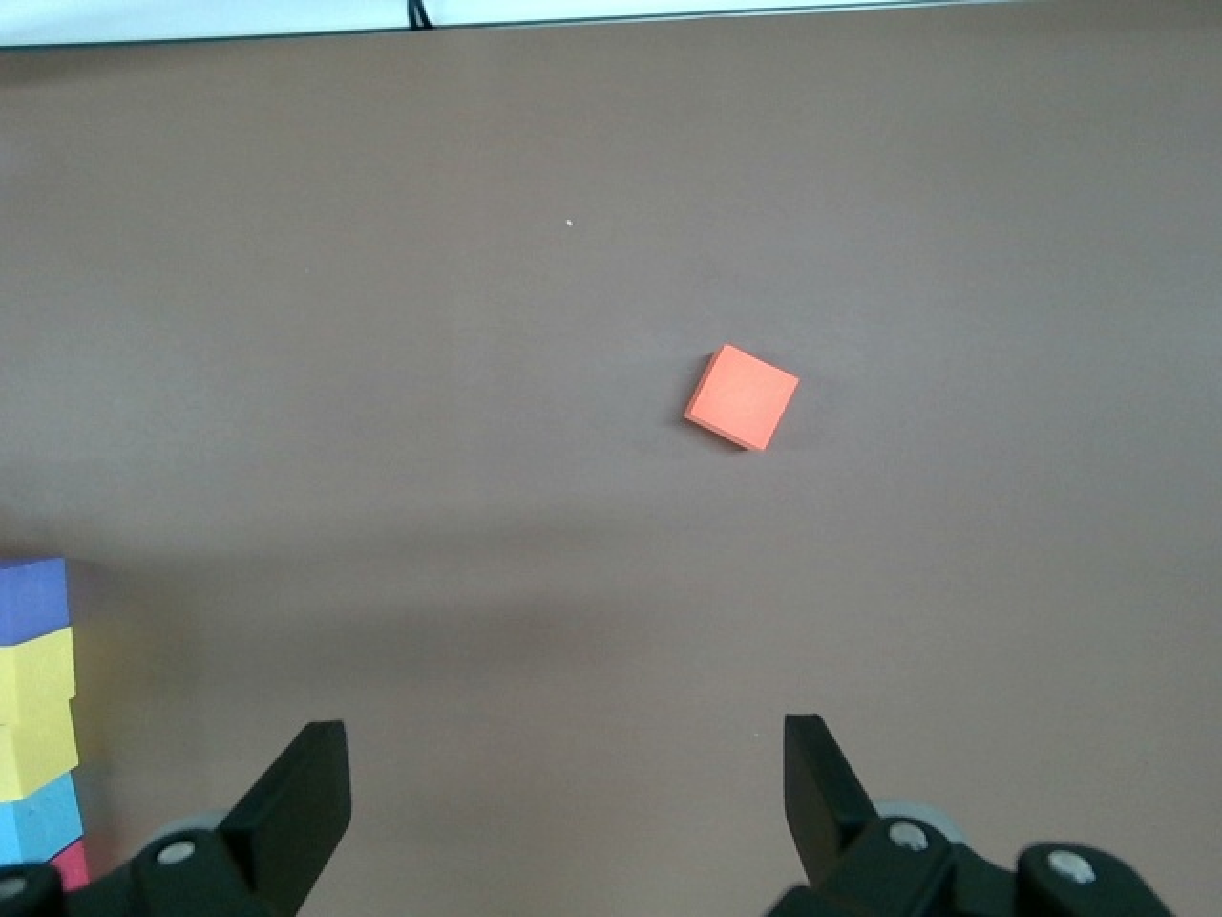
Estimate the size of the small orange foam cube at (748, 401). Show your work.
Real size ≈ 6.5 cm
Endpoints: (702, 378), (780, 417)
Size in the image = √((780 - 702)² + (417 - 378)²) = 87 px
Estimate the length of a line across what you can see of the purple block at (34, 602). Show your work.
Real size ≈ 6.2 cm
Endpoints: (34, 560), (34, 637)
Size in the image = 637 - 560 = 77 px
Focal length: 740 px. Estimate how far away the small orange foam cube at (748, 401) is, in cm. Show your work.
Distance = focal length · real size / size in the image = 740 · 6.5 / 87 = 55.3 cm
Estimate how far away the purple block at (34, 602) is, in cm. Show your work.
Distance = focal length · real size / size in the image = 740 · 6.2 / 77 = 59.6 cm
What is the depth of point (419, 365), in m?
0.611
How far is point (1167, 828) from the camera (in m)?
0.618
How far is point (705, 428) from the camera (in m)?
0.611
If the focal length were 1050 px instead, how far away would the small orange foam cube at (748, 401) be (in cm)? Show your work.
Distance = focal length · real size / size in the image = 1050 · 6.5 / 87 = 78.4 cm
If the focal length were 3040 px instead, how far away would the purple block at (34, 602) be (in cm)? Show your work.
Distance = focal length · real size / size in the image = 3040 · 6.2 / 77 = 244.8 cm
